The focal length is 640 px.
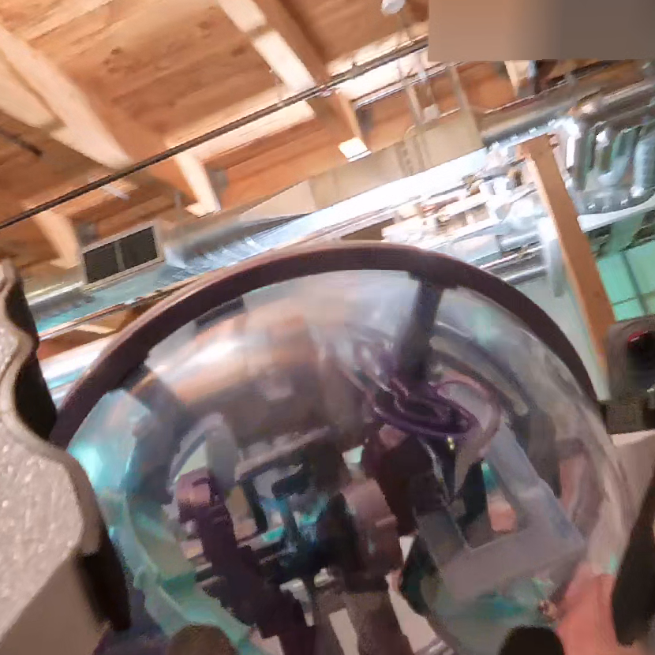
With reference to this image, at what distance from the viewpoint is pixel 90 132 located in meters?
3.670

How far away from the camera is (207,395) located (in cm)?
16.0

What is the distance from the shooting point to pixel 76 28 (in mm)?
3344

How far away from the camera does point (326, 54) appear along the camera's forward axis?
3.994 meters

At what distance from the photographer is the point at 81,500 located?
0.081 metres

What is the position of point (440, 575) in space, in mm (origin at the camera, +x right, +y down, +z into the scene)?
(28, 60, 155)

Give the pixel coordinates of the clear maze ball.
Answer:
(334, 465)

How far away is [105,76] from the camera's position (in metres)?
3.756

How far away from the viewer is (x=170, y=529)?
0.157m

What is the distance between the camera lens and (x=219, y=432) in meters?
0.160

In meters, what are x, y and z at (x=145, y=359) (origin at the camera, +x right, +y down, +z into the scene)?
(-0.044, 0.008, 0.160)
